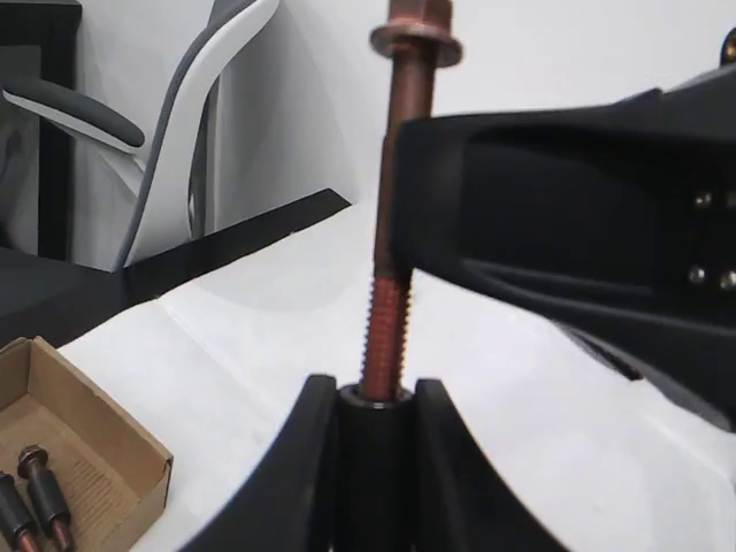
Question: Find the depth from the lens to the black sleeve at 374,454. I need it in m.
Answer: 0.101 m

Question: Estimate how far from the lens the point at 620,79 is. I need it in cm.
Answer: 44.1 cm

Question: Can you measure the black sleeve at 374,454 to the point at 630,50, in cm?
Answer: 42.7 cm

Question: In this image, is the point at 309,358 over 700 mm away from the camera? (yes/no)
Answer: no

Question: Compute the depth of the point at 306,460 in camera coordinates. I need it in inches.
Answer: 3.4 in

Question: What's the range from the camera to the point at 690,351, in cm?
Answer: 9.3 cm

